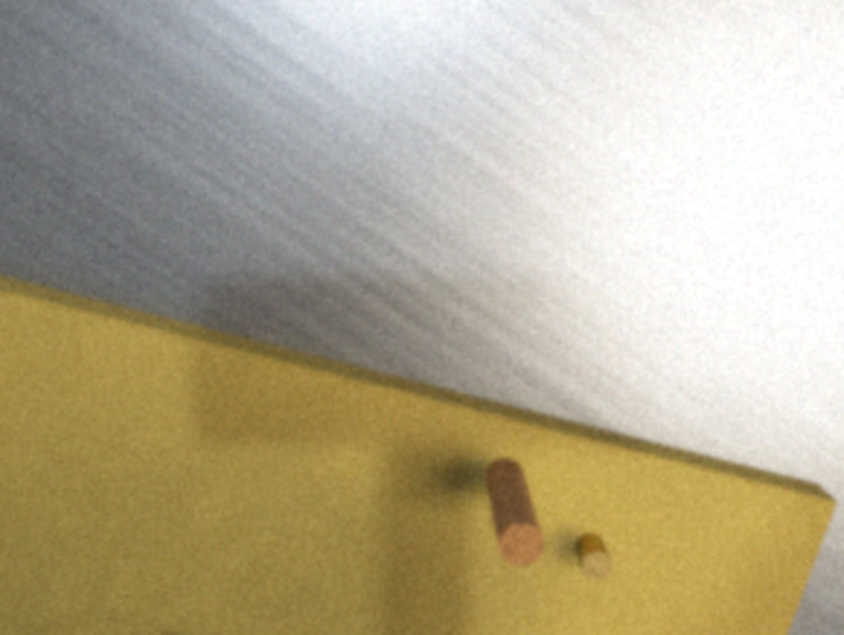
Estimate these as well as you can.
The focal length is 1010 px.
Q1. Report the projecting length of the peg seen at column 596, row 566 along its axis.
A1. 0.3 inches

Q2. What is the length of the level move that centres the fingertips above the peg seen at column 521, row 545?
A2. 1.0 inches

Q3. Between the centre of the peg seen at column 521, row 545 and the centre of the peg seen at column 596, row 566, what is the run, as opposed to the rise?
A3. 0.8 inches

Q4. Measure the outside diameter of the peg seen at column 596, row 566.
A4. 0.2 inches

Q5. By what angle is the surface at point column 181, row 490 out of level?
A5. 0°

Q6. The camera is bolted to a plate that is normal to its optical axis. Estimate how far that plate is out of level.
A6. 12°

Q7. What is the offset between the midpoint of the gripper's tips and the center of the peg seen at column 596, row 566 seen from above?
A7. 1.3 inches

